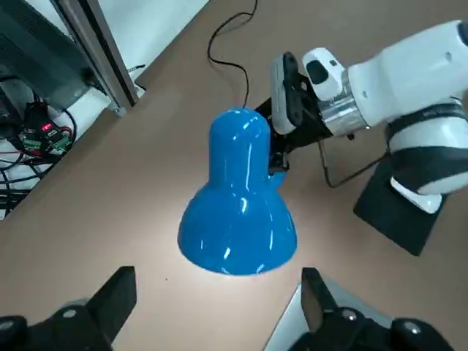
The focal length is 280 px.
measured fingertip distance to the glossy blue cone-shaped lampshade at (236, 229):
3.0in
